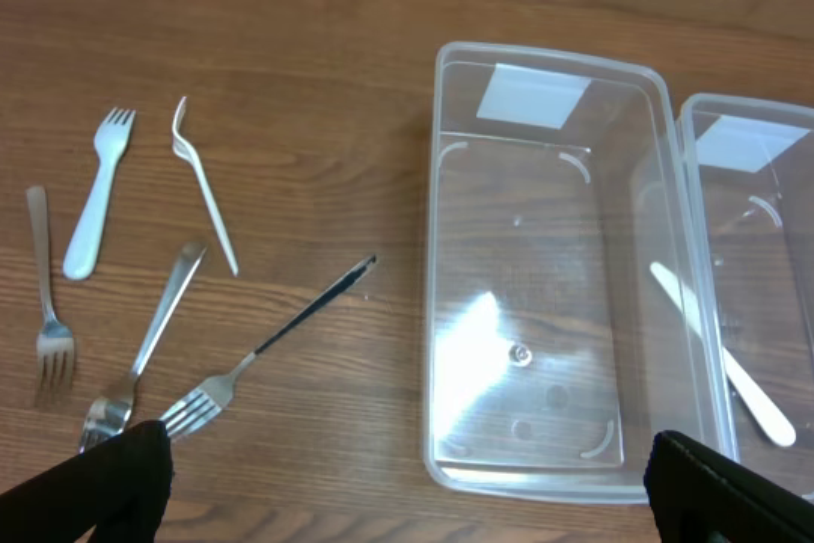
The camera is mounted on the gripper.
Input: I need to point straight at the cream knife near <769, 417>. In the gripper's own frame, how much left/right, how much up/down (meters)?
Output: right by 0.295 m and down by 0.210 m
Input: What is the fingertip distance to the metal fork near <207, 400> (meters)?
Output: 0.299 m
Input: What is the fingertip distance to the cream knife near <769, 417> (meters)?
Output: 0.433 m
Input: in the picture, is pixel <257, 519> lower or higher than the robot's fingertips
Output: lower
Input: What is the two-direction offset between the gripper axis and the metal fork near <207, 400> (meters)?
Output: left by 0.147 m and down by 0.164 m
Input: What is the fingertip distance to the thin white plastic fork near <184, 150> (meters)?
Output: 0.399 m
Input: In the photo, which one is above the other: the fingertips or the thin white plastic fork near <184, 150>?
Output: the thin white plastic fork near <184, 150>
